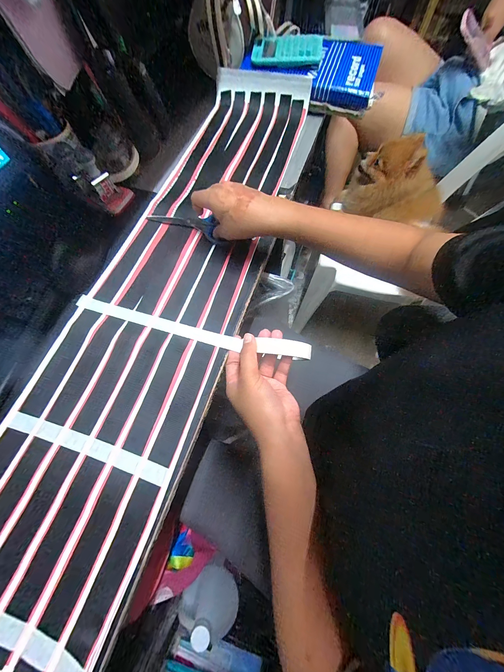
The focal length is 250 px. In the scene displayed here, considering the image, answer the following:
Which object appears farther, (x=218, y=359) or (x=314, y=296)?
(x=314, y=296)

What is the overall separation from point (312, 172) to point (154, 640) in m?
1.61

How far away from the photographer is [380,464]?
12.68 inches

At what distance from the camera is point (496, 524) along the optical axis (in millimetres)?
254

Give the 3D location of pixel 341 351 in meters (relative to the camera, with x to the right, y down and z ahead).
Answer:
(0.311, 0.055, 0.858)

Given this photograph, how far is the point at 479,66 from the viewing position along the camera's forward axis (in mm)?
767

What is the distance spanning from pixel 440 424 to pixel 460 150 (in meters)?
0.98

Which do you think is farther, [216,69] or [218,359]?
[216,69]

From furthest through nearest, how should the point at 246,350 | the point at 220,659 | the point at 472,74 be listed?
the point at 472,74 → the point at 220,659 → the point at 246,350

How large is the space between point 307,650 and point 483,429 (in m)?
0.28

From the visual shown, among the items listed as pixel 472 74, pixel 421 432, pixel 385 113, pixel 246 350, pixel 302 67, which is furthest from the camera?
pixel 385 113

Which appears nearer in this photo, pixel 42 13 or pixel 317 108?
pixel 42 13

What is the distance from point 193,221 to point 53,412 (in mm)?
342

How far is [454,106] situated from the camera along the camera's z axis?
2.690 feet

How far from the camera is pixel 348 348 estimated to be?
851 millimetres

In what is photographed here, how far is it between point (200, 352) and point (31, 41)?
467 mm

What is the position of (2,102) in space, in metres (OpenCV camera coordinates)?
(-0.340, -0.318, 0.338)

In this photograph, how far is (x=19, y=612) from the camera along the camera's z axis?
0.23 meters

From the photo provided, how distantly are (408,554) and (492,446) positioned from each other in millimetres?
152

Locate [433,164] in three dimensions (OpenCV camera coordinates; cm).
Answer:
(66.0, -62.4, 90.1)

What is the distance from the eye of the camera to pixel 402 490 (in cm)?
30.0

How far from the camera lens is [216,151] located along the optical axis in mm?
622

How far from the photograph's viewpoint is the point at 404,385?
0.34 metres
